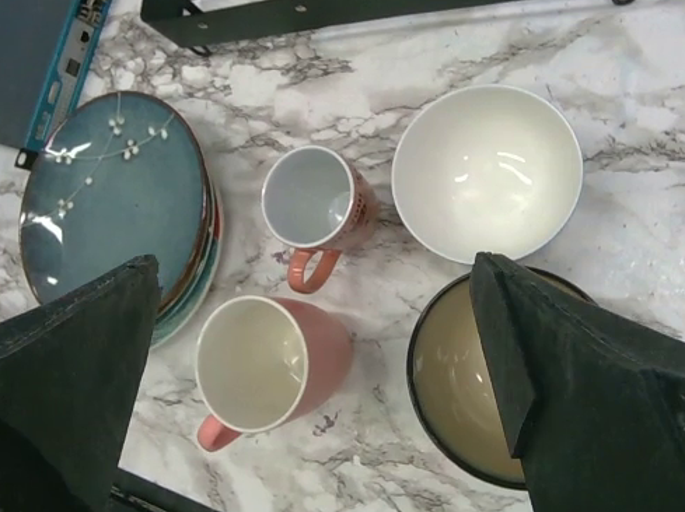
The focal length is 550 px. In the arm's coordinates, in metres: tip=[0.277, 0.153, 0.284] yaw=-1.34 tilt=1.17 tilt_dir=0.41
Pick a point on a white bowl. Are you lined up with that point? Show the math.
White bowl: pixel (489, 167)
Going straight down, the gripper lands at: (466, 309)
Offset right in the image ≈ 0.016 m
Offset up in the image ≈ 0.104 m
Image right, in the arm's axes = (cos(yaw), sin(yaw)) = (cos(-1.34), sin(-1.34)) = (0.229, -0.973)
Image up, in the arm's axes = (-sin(yaw), cos(yaw)) = (0.973, 0.229)
Move = offset right × image right + offset up × image up = 0.016 × (0.229, -0.973) + 0.104 × (0.973, 0.229) = (0.105, 0.008) m
New position = tip + move = (0.277, 0.153) + (0.105, 0.008) = (0.382, 0.161) m
Distance to move = √(0.105² + 0.008²) = 0.105 m
Lined up (within 0.02 m)? 0.105 ≥ 0.02, so no
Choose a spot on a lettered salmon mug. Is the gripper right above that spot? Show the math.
Lettered salmon mug: pixel (321, 206)
Going straight down, the gripper lands at: (466, 309)
Offset right in the image ≈ -0.110 m
Offset up in the image ≈ 0.083 m
Image right, in the arm's axes = (cos(yaw), sin(yaw)) = (cos(-1.34), sin(-1.34)) = (0.229, -0.973)
Image up, in the arm's axes = (-sin(yaw), cos(yaw)) = (0.973, 0.229)
Move = offset right × image right + offset up × image up = -0.110 × (0.229, -0.973) + 0.083 × (0.973, 0.229) = (0.056, 0.126) m
New position = tip + move = (0.277, 0.153) + (0.056, 0.126) = (0.333, 0.279) m
Distance to move = √(0.056² + 0.126²) = 0.138 m
Lined up (within 0.02 m)? 0.138 ≥ 0.02, so no
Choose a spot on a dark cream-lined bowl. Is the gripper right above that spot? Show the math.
Dark cream-lined bowl: pixel (448, 379)
Going straight down, the gripper lands at: (466, 309)
Offset right in the image ≈ -0.015 m
Offset up in the image ≈ -0.044 m
Image right, in the arm's axes = (cos(yaw), sin(yaw)) = (cos(-1.34), sin(-1.34)) = (0.229, -0.973)
Image up, in the arm's axes = (-sin(yaw), cos(yaw)) = (0.973, 0.229)
Move = offset right × image right + offset up × image up = -0.015 × (0.229, -0.973) + (-0.044) × (0.973, 0.229) = (-0.046, 0.005) m
New position = tip + move = (0.277, 0.153) + (-0.046, 0.005) = (0.231, 0.158) m
Distance to move = √((-0.046)² + 0.005²) = 0.046 m
Lined up (within 0.02 m)? 0.046 ≥ 0.02, so no
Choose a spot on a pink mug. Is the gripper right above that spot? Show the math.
Pink mug: pixel (273, 358)
Going straight down, the gripper lands at: (466, 309)
Offset right in the image ≈ -0.157 m
Offset up in the image ≈ -0.031 m
Image right, in the arm's axes = (cos(yaw), sin(yaw)) = (cos(-1.34), sin(-1.34)) = (0.229, -0.973)
Image up, in the arm's axes = (-sin(yaw), cos(yaw)) = (0.973, 0.229)
Move = offset right × image right + offset up × image up = -0.157 × (0.229, -0.973) + (-0.031) × (0.973, 0.229) = (-0.066, 0.146) m
New position = tip + move = (0.277, 0.153) + (-0.066, 0.146) = (0.211, 0.299) m
Distance to move = √((-0.066)² + 0.146²) = 0.160 m
Lined up (within 0.02 m)? 0.160 ≥ 0.02, so no
